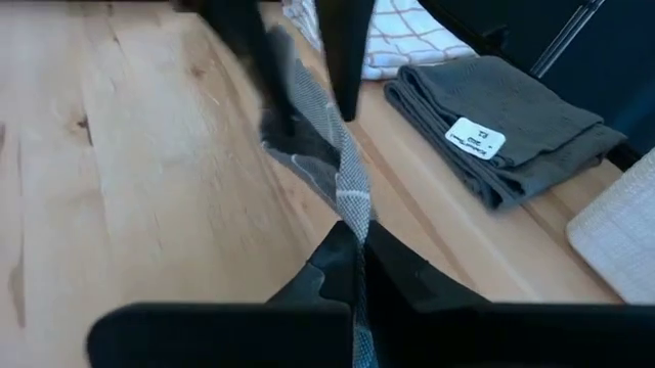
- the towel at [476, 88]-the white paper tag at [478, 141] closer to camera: The white paper tag
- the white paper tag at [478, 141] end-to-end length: 2 inches
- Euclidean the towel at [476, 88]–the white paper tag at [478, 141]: 5 inches
